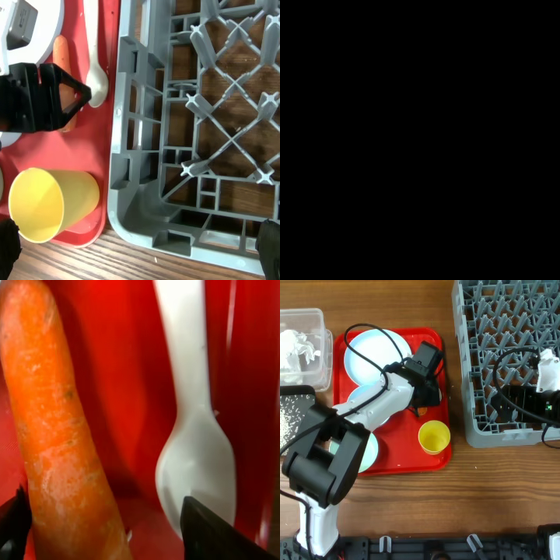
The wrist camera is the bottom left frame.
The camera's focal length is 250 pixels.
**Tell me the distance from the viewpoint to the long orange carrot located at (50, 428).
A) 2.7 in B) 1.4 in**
A) 2.7 in

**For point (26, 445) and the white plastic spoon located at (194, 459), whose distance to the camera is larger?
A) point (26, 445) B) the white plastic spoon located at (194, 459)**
B) the white plastic spoon located at (194, 459)

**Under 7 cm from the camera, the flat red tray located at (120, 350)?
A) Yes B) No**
B) No

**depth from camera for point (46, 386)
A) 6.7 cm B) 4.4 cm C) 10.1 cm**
A) 6.7 cm

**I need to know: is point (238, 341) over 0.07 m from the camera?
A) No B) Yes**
B) Yes

